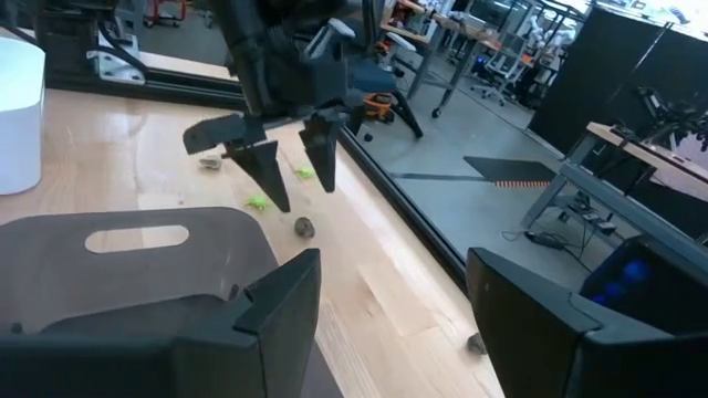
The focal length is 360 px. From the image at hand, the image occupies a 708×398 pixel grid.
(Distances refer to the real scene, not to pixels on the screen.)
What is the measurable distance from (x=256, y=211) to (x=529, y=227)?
2.67 meters

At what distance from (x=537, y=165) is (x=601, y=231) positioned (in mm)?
1727

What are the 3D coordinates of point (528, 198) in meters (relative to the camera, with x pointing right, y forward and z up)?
(1.512, 3.142, 0.016)

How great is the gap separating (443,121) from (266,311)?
428.7 centimetres

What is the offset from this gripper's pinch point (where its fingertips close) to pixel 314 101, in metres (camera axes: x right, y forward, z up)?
(-0.044, 0.185, 0.100)

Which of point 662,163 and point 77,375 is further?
point 662,163

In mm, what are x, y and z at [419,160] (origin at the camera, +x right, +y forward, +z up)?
(525, 2959, 324)

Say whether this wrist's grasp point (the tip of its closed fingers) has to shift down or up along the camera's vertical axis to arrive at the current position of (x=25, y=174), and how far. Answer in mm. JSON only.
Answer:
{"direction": "up", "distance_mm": 40}

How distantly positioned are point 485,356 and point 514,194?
3.04 m

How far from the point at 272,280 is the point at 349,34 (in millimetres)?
2333

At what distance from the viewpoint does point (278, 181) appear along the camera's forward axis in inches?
13.17

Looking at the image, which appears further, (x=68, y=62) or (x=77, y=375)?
(x=68, y=62)

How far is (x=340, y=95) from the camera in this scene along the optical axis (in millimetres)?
312

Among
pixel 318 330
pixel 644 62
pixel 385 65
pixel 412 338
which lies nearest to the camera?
pixel 318 330

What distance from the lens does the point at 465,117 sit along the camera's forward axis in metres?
4.56

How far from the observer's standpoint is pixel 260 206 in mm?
399

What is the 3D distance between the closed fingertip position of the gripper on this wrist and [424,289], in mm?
295

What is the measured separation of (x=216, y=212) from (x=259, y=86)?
128 mm

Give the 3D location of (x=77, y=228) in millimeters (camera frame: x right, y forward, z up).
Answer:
(-160, 204, -16)

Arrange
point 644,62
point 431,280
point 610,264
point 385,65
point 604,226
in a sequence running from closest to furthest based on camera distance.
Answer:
point 431,280 < point 610,264 < point 604,226 < point 385,65 < point 644,62

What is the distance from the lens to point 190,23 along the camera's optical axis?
342.3cm

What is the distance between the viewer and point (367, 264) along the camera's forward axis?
386 millimetres

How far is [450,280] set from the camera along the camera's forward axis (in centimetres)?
41.6

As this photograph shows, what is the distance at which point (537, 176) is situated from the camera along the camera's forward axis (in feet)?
12.17

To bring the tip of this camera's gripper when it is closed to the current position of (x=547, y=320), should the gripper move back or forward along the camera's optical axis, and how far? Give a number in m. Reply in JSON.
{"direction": "back", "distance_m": 0.043}

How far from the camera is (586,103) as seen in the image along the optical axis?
4247 millimetres

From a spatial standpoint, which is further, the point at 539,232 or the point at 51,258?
the point at 539,232
